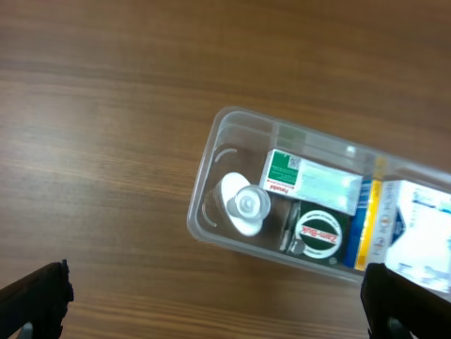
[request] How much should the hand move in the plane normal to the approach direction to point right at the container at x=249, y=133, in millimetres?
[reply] It's 35 millimetres to the right and 42 millimetres down.
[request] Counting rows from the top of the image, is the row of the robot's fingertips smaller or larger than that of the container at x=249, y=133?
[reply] The row number is larger for the robot's fingertips.
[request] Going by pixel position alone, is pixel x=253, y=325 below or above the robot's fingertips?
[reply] In the photo, pixel x=253, y=325 is below the robot's fingertips.
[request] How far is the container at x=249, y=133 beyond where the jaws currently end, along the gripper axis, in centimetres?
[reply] 25.6 centimetres ahead.
